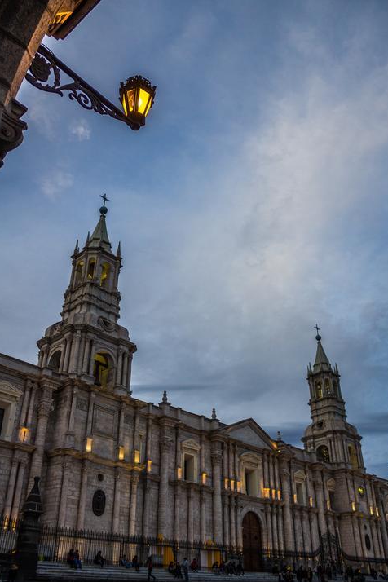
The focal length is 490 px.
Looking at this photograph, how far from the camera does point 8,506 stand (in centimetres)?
2514

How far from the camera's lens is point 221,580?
90.6 ft

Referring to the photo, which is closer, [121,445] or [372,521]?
[121,445]

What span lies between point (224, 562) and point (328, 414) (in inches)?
998

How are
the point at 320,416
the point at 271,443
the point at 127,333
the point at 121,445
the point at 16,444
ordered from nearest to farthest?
the point at 16,444
the point at 121,445
the point at 127,333
the point at 271,443
the point at 320,416

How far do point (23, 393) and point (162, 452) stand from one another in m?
11.0

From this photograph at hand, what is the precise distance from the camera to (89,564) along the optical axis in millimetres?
25536

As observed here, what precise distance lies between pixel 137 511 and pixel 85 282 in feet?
53.7

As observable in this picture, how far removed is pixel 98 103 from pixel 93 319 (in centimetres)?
2988

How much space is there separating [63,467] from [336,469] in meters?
32.9

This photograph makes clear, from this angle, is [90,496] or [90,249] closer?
[90,496]

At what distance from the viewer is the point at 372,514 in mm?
51169

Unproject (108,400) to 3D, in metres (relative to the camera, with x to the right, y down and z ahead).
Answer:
(-5.54, 7.13, 32.17)

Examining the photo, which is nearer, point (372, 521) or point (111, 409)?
point (111, 409)

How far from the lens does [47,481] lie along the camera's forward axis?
28.1 meters

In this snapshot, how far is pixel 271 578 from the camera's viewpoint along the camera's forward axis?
32716 millimetres

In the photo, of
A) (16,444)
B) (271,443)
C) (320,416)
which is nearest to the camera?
(16,444)

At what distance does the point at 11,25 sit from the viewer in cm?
474

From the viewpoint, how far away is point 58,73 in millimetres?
5807

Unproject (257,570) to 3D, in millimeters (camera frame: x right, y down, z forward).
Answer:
(4836, 21114, 37612)

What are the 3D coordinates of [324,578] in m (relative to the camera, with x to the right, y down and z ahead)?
(9.47, 20.80, 36.04)

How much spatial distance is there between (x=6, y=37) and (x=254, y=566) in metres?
40.9

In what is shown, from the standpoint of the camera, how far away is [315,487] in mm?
46807
